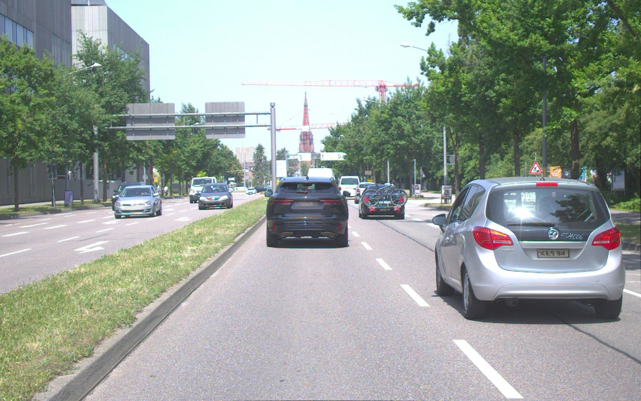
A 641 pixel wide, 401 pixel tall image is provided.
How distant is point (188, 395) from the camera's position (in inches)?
326

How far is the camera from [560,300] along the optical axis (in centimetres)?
1159

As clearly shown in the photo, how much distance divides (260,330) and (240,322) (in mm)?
680

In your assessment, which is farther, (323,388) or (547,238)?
(547,238)

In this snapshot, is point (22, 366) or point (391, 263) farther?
point (391, 263)

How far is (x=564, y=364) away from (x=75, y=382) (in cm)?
428

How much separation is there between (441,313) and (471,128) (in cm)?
4539

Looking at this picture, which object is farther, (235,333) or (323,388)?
(235,333)

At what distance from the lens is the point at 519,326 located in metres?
12.3

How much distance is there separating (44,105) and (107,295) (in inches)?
2242

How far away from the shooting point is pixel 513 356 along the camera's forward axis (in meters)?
10.2

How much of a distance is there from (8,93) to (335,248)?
3449 cm

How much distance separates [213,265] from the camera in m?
18.7

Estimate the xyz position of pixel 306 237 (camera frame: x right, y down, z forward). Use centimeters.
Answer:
(-27, 94, 2645)

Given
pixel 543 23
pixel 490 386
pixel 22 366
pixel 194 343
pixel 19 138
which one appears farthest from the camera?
pixel 19 138

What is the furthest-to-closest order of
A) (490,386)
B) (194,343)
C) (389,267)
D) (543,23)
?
(543,23) > (389,267) > (194,343) > (490,386)

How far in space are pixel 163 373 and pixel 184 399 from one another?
3.44ft

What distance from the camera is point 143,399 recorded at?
8207 mm

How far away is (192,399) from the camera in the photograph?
26.5 ft

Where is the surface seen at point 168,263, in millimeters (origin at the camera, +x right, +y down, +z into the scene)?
(-2285, 1021, 17464)

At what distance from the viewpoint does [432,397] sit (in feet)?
26.9

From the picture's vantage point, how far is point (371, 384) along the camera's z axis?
8817 mm

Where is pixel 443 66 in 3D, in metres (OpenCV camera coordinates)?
(6.49, -6.69, 59.21)
